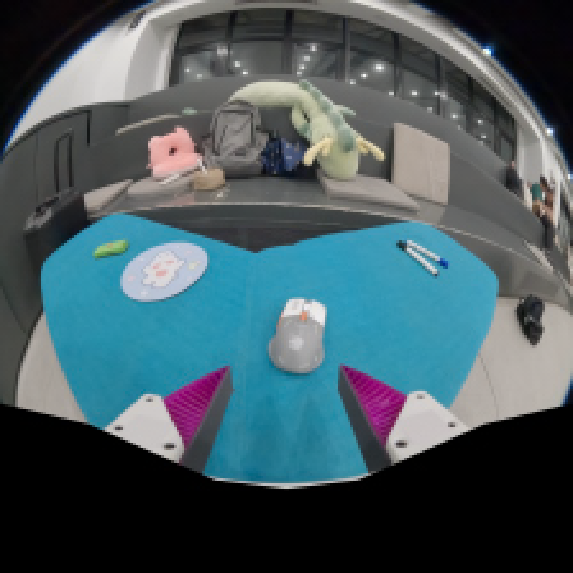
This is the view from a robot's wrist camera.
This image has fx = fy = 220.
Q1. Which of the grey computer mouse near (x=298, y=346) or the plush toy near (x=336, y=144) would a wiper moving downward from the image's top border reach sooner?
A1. The plush toy.

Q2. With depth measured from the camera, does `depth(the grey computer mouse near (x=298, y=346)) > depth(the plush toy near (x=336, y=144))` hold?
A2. No.

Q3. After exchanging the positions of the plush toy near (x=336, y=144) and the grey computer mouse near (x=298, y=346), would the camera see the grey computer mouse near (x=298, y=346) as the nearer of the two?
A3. No.

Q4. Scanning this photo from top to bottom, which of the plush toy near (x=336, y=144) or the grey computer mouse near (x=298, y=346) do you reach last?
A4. The grey computer mouse.

